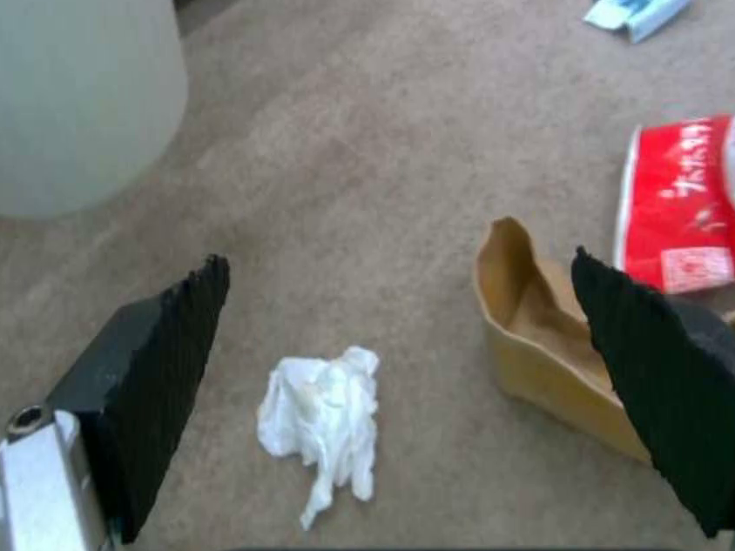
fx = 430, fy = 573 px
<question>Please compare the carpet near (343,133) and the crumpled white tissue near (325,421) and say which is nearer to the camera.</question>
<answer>The nearer one is the crumpled white tissue.</answer>
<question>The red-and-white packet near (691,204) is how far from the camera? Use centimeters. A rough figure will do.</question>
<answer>Approximately 31 centimeters.</answer>
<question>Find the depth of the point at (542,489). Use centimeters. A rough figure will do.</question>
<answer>26 centimeters.</answer>
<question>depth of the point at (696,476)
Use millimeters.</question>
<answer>82 millimeters from the camera.</answer>
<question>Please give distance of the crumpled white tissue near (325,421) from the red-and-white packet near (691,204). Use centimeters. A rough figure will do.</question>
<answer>Looks like 29 centimeters.</answer>
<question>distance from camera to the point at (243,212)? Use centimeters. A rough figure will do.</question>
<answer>Estimated at 47 centimeters.</answer>
